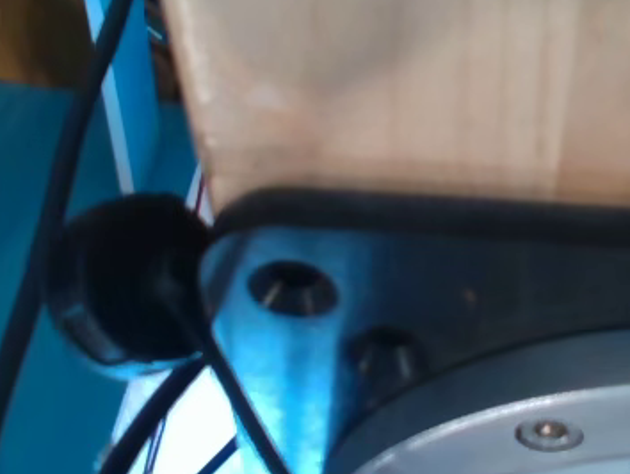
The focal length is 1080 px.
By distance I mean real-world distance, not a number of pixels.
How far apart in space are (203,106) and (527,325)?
0.158 feet

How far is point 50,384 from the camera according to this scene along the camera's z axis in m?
1.070

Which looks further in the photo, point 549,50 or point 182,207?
point 182,207

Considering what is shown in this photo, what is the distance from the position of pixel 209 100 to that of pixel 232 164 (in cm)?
1.0

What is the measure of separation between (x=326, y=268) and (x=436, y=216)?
16 mm

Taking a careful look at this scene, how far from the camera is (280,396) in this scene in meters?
0.156

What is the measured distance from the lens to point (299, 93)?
0.119 meters

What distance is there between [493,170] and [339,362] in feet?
0.128

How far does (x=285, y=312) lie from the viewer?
14.1cm

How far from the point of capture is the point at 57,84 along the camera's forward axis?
47.78 inches

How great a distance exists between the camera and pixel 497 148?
0.120m

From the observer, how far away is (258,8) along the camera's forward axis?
0.364ft

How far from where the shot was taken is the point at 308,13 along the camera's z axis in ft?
0.362

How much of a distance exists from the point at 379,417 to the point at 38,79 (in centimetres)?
112.4

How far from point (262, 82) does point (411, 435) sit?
0.053m

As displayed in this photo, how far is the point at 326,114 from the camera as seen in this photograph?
0.395 ft

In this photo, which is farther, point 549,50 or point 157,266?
point 157,266

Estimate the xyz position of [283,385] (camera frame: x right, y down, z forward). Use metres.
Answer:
(-0.004, 0.021, 0.154)

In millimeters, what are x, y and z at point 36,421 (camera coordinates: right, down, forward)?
(-265, 176, 1051)

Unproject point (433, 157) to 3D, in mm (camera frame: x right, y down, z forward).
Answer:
(13, -9, 123)
